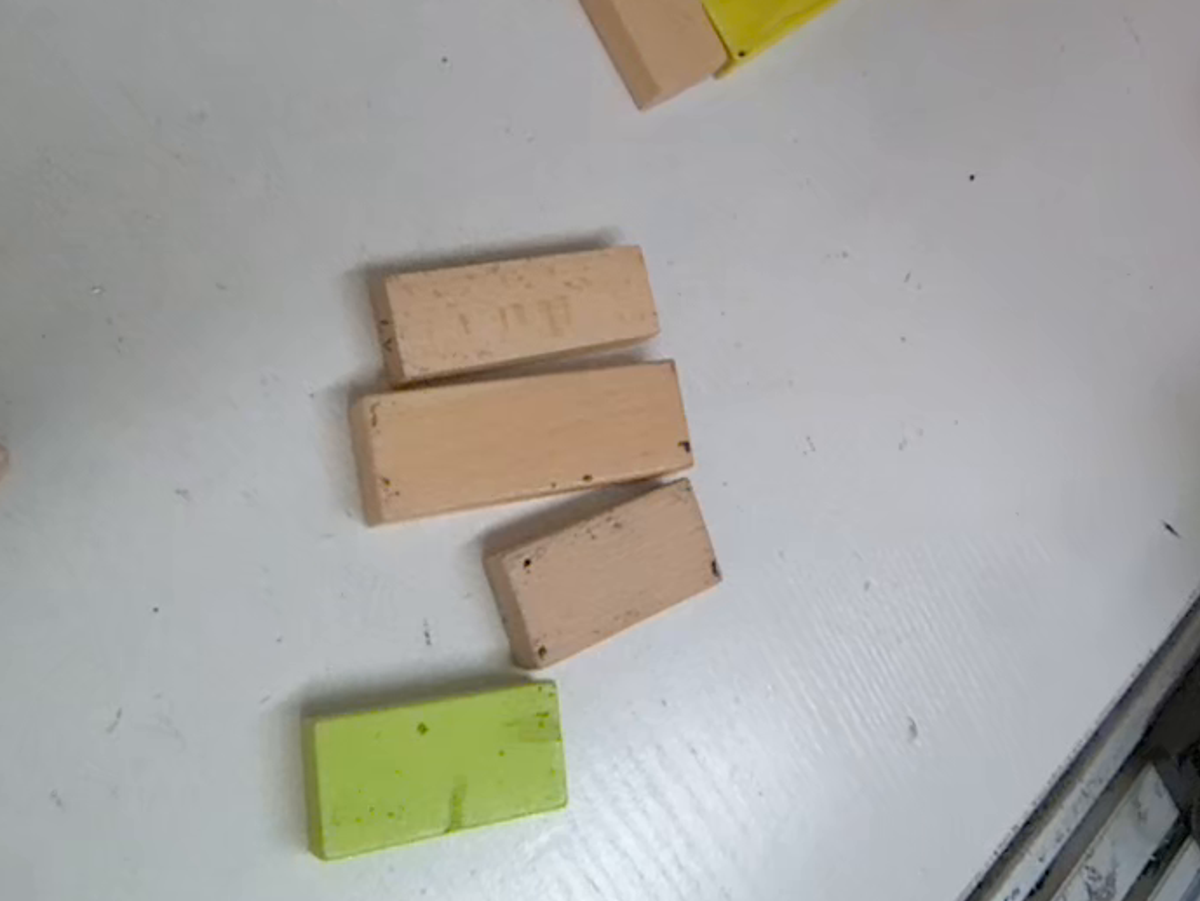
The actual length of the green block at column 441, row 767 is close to 5.8 centimetres.
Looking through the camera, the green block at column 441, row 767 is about 27.3 centimetres away.
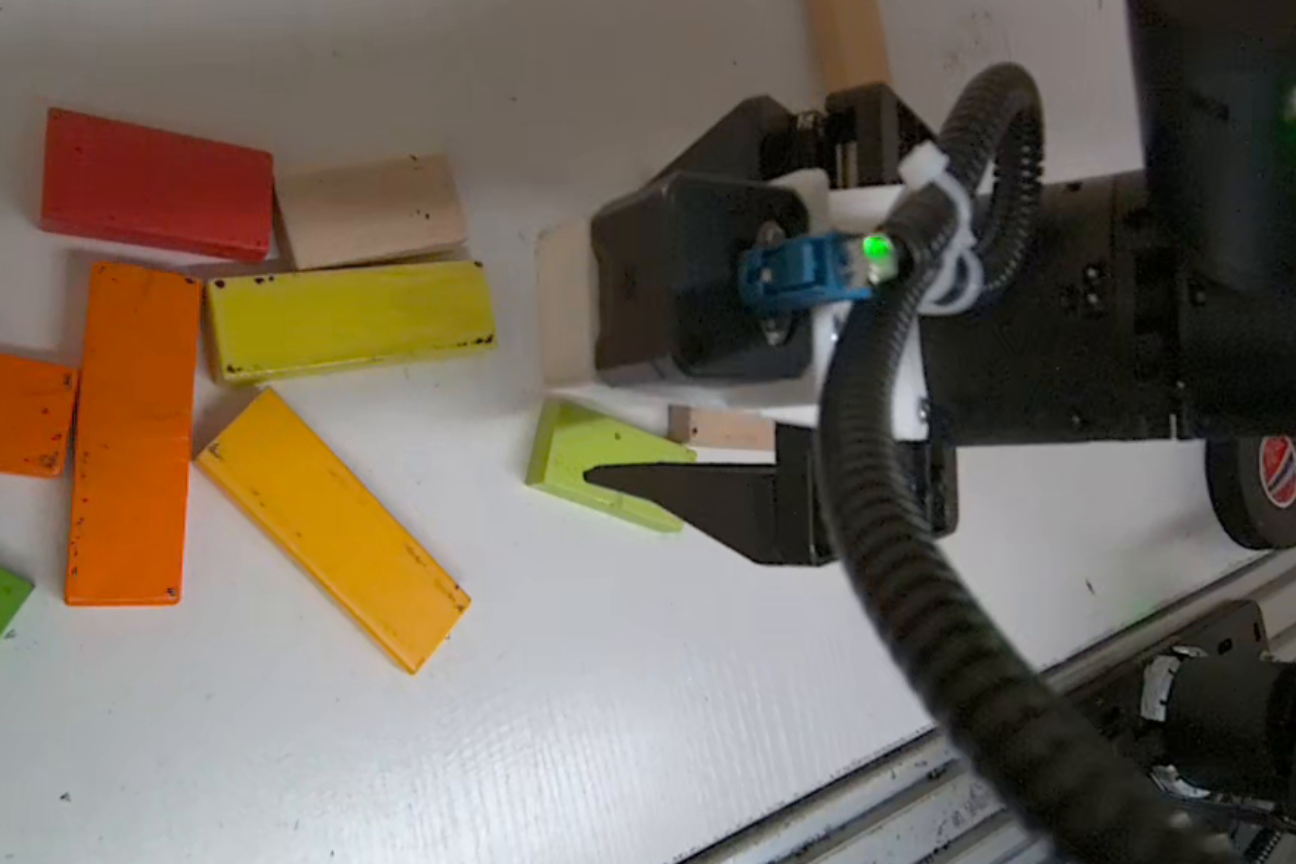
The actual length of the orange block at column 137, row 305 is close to 8.8 centimetres.
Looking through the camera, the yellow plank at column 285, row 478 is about 29.0 centimetres away.
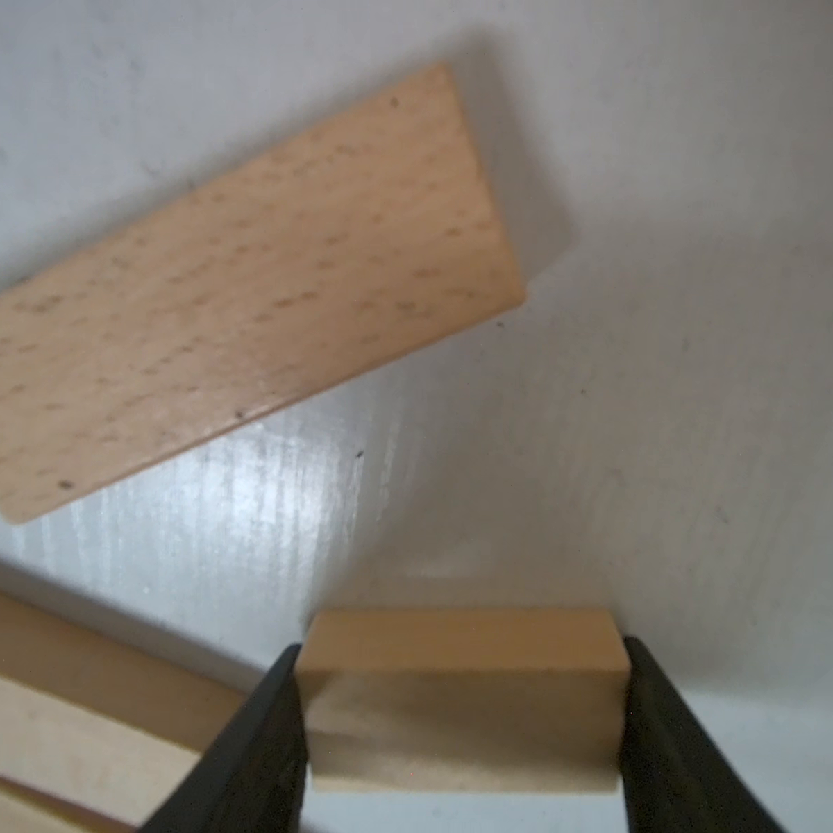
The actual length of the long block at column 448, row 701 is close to 5.9 centimetres.
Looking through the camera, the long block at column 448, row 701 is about 8.6 centimetres away.
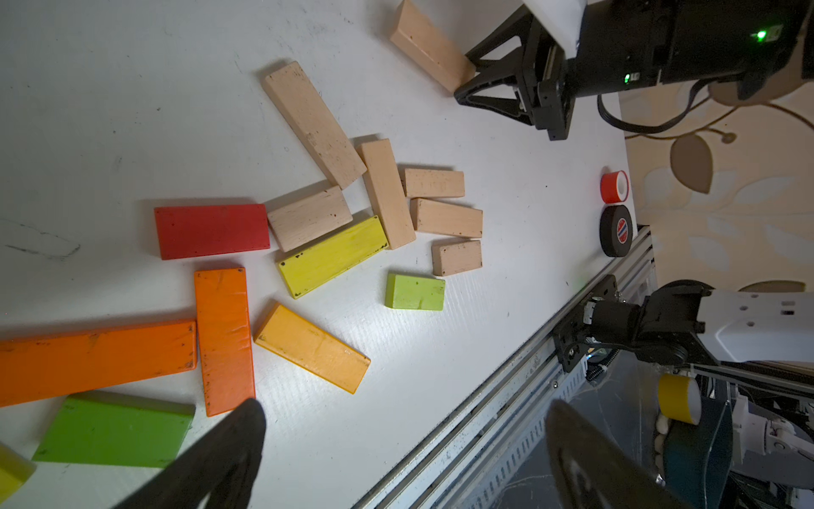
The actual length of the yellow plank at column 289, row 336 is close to 8.8 centimetres.
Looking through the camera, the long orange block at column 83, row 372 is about 15.1 centimetres away.
